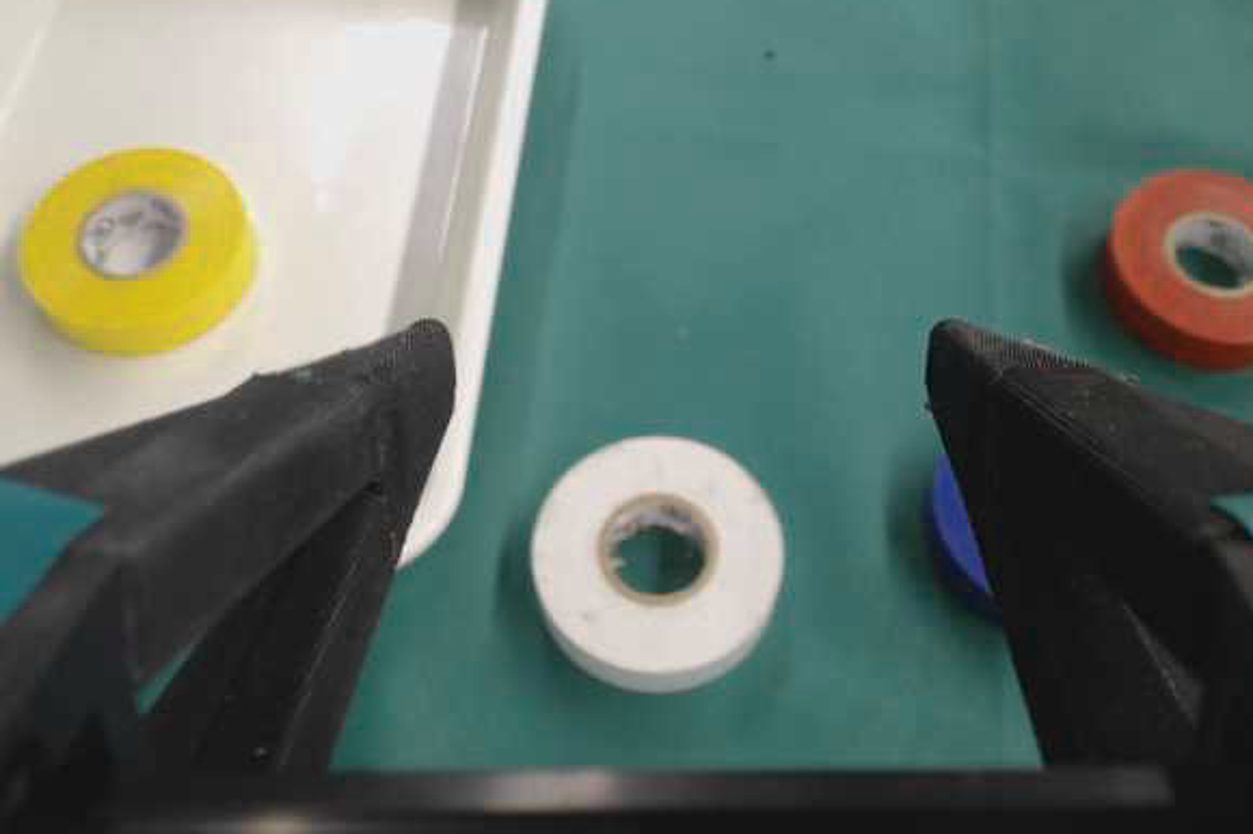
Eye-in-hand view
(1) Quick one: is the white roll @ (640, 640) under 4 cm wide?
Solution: No.
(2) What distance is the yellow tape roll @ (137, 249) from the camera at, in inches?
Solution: 18.7 in.
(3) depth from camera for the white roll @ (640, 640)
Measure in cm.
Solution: 40.1 cm.
